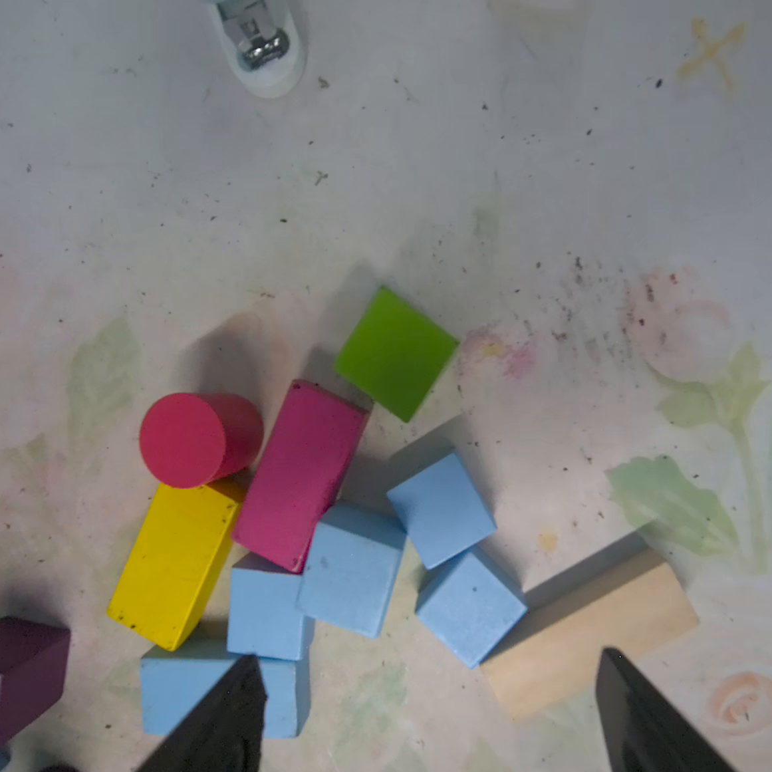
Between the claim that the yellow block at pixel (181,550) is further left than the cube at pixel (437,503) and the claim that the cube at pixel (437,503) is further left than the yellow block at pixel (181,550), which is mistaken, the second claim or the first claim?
the second claim

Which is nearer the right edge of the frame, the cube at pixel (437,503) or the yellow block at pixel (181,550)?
the cube

